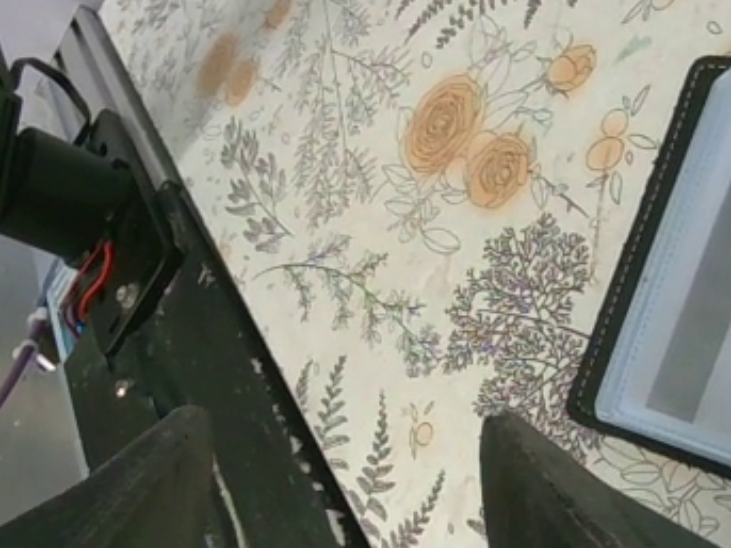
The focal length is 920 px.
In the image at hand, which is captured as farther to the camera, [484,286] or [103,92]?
[103,92]

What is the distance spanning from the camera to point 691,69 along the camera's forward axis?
0.260 metres

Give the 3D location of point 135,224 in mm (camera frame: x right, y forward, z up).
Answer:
(-126, 504, 26)

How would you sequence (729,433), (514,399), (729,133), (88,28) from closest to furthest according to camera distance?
(729,433), (729,133), (514,399), (88,28)

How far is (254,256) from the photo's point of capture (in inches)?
16.24

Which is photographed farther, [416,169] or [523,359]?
[416,169]

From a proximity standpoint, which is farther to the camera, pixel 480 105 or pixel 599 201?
pixel 480 105

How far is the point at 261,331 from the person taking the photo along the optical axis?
1.269 ft

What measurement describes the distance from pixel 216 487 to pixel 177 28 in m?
0.326

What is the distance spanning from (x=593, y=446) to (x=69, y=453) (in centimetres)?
32.9

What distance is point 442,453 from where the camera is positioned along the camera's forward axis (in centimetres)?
28.5

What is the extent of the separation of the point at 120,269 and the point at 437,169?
0.231 metres

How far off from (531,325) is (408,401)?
5.3 cm

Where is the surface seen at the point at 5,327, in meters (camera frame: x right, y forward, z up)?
(-0.253, 0.640, -0.038)

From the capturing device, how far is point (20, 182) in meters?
0.483

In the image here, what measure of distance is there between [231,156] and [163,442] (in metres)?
0.358

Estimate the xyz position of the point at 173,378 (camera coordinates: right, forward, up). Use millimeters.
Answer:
(-90, 429, -49)

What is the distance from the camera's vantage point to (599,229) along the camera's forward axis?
0.270m

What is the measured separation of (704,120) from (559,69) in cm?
7.4

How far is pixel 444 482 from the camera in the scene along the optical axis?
0.919 feet

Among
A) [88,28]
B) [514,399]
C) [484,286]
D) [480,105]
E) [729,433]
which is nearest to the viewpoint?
[729,433]

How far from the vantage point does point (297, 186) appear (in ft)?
1.337

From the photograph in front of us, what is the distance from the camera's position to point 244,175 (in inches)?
17.64
